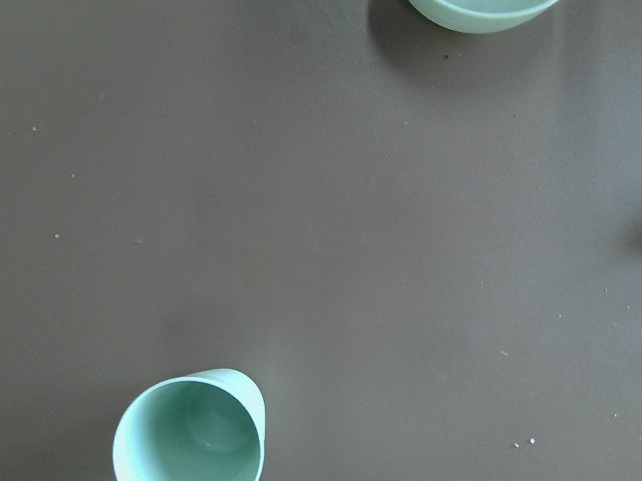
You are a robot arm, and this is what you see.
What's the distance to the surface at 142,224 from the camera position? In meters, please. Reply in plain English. 0.331 m or so.
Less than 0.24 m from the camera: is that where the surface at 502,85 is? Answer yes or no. no
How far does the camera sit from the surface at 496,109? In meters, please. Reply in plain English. Around 0.335 m.
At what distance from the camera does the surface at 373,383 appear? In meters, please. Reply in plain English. Looks like 0.318 m.
